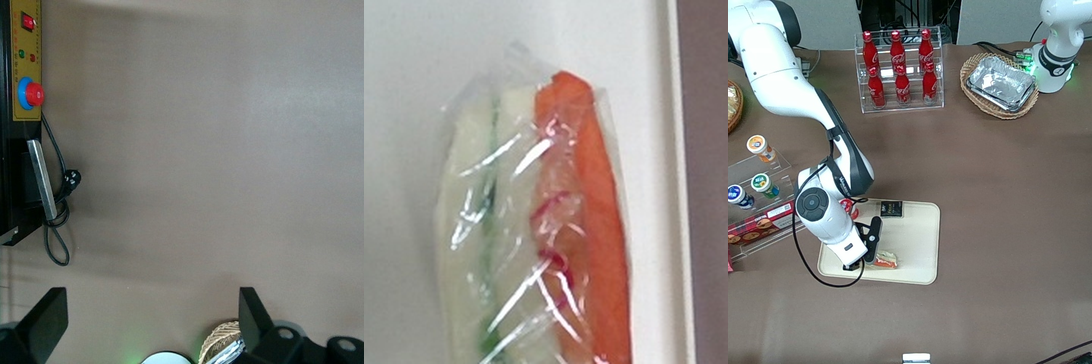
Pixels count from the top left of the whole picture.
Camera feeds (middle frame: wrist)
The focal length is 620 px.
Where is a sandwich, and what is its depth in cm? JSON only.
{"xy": [534, 322], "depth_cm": 11.2}
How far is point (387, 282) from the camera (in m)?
0.22
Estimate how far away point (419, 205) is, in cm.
22.6
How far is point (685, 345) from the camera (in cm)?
23.7
